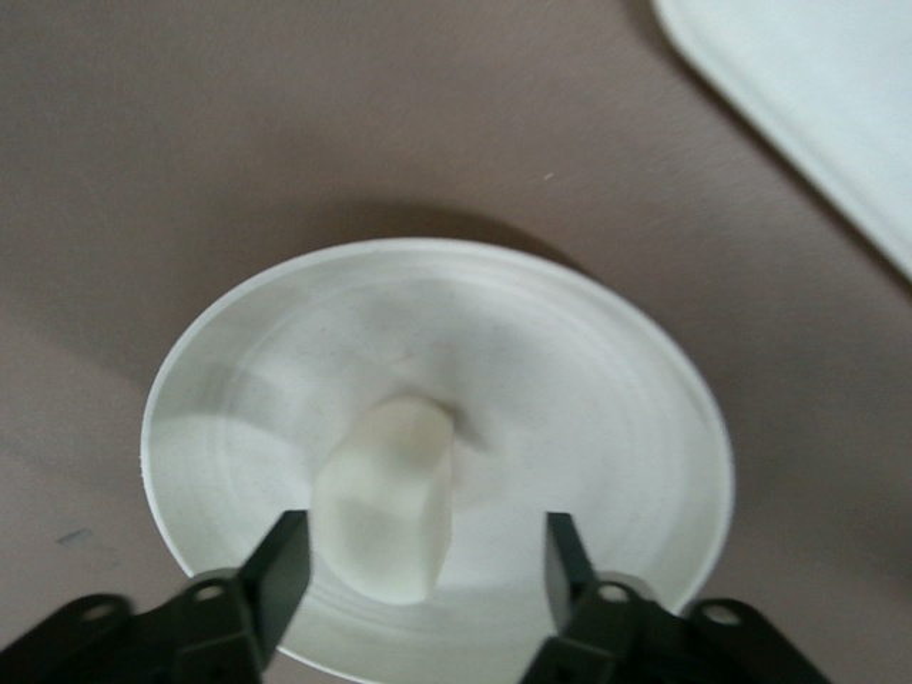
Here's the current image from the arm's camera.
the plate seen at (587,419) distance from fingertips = 2.8 in
